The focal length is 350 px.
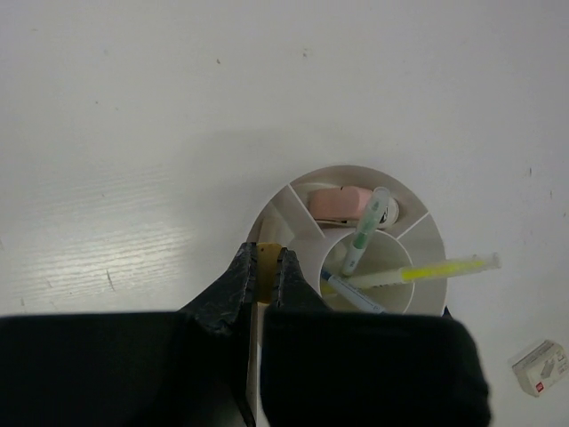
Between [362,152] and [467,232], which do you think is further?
[467,232]

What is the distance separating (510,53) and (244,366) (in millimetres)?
454

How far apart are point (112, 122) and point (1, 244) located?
4.92 inches

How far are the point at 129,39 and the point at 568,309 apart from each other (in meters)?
0.519

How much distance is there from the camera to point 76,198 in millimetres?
276

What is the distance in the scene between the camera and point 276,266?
0.405 ft

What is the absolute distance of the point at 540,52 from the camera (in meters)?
0.391

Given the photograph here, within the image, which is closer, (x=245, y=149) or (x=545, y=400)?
(x=245, y=149)

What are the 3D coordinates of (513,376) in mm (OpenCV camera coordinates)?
(240, 168, 362)

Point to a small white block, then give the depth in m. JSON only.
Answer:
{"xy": [540, 367], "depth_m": 0.354}

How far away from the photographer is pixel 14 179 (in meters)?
0.266

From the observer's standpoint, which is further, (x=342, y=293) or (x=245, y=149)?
(x=245, y=149)

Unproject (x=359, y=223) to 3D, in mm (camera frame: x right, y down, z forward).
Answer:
(39, 4, 182)

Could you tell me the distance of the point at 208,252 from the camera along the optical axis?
0.974 ft

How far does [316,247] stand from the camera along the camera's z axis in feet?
0.706

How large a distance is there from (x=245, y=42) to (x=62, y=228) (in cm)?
22.1

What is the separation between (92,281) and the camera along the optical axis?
0.904 feet

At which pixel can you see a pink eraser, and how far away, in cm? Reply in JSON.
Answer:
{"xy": [339, 203], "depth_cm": 24.1}

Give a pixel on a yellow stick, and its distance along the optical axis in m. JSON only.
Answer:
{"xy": [444, 267], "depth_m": 0.186}

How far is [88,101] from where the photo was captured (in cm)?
28.1
